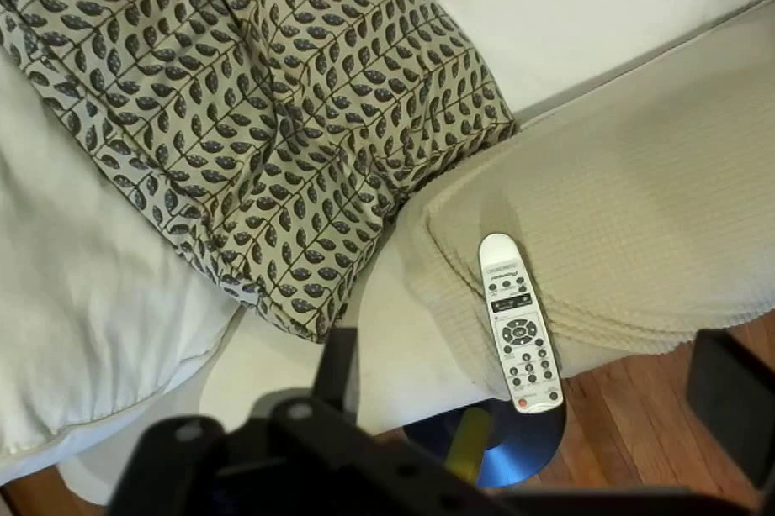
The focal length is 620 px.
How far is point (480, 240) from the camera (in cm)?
57.0
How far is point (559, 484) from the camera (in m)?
1.27
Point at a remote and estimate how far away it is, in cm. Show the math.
Pixel: (514, 311)
Edge pixels: (491, 234), (541, 411)
Size in pixels = sqrt((541 - 491)^2 + (411 - 234)^2) = 184 px
True size ≈ 16.6 cm
Distance = focal length * true size / size in pixels = 620 * 16.6 / 184 = 55.9 cm
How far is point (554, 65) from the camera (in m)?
0.69
